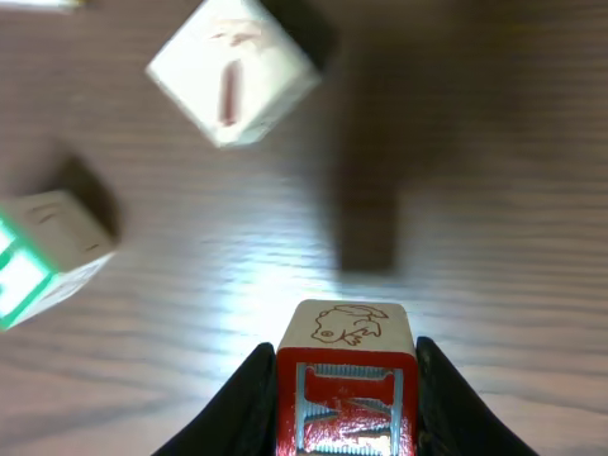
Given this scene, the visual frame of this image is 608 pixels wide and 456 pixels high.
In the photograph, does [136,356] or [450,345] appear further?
[136,356]

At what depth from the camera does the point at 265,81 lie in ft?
0.360

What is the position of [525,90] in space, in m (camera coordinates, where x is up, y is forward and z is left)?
(0.044, 0.126, -0.071)

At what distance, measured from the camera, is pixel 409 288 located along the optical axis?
0.145m

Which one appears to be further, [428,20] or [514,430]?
[514,430]

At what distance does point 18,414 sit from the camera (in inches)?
7.21

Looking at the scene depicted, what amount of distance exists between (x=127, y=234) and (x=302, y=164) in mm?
71

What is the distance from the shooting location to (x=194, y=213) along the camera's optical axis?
15.2cm

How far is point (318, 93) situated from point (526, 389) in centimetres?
13.1

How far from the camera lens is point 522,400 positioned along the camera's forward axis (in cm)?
14.7

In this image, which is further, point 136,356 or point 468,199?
point 136,356

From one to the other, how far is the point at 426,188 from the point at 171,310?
0.345ft

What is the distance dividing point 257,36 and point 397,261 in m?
0.085

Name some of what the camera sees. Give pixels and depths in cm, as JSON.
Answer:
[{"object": "green-faced block", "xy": [19, 259], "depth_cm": 13.0}, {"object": "whitish block", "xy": [234, 69], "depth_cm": 11.0}, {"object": "red-faced block", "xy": [345, 379], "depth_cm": 7.9}]

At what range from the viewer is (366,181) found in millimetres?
140

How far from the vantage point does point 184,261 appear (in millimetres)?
156

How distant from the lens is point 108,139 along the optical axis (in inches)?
5.94

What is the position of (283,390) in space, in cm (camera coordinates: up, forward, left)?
(-3.2, 8.2, 0.4)
